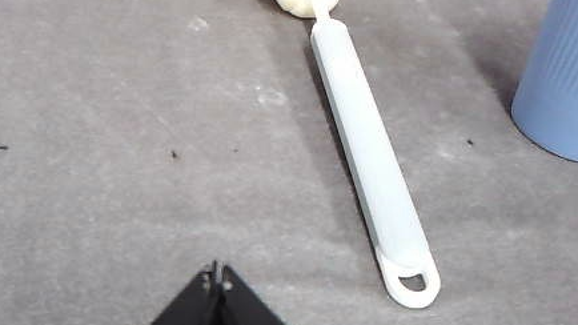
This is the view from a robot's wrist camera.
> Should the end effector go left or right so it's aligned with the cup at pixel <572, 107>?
right
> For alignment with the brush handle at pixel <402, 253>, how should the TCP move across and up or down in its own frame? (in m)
right: 0.071 metres; down: 0.040 metres
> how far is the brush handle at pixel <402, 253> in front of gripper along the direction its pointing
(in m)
0.088 metres
